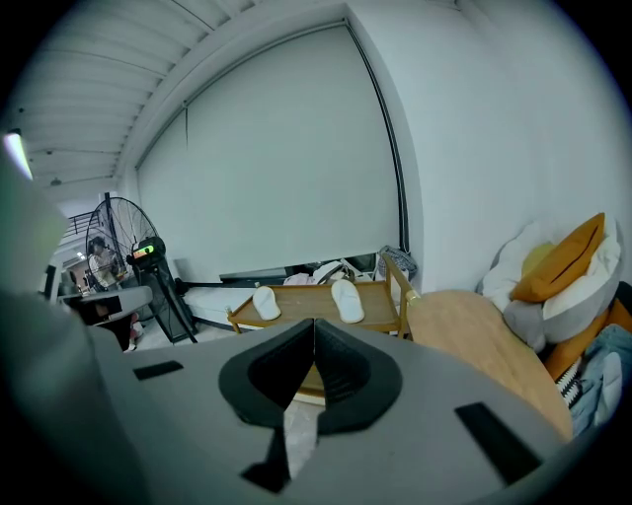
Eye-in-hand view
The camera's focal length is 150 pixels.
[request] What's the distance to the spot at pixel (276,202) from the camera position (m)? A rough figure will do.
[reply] Approx. 1.01 m
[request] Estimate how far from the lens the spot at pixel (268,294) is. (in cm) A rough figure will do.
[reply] Approx. 63 cm
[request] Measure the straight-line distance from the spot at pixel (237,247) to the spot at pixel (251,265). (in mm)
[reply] Approx. 201 mm
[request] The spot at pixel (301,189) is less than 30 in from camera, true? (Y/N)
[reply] N
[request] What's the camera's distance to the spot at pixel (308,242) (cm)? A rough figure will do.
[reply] Approx. 107 cm
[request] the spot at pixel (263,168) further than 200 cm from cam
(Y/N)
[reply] N
